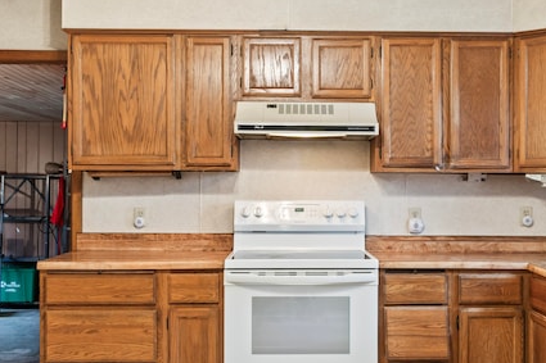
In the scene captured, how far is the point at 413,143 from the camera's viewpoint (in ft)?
9.94

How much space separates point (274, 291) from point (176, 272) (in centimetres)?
49

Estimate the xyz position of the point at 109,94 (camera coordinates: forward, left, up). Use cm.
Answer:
(309, 88, 47)

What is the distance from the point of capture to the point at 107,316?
276 cm

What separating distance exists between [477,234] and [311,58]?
55.8 inches

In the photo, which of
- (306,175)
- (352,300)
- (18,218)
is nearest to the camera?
(352,300)

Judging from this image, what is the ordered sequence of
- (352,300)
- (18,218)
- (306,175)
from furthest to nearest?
(18,218)
(306,175)
(352,300)

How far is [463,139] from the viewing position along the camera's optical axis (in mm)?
3005

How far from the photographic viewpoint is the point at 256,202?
3.18 m

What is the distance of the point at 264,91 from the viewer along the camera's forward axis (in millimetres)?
3081

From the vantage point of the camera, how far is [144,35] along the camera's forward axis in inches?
122

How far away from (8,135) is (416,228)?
6477mm

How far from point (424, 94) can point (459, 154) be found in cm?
38

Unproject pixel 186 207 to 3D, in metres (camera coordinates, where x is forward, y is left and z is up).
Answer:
(3.34, 0.51, -0.15)

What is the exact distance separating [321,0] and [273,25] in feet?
0.99

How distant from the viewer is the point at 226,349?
8.87 ft

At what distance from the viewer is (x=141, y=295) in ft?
9.04

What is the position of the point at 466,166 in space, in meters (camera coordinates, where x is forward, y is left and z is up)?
(3.01, -1.06, 0.08)

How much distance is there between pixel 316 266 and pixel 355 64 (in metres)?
1.14

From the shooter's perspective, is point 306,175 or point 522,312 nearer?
point 522,312

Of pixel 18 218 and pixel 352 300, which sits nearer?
pixel 352 300

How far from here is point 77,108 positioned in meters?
3.09
